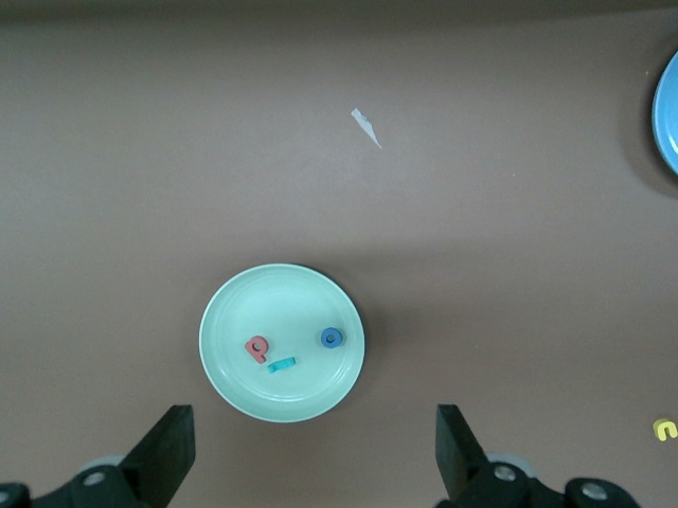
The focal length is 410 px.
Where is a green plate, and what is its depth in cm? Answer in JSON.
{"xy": [286, 304], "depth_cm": 50.3}
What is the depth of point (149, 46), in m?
0.47
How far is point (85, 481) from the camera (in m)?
0.10
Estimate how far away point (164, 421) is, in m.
0.14
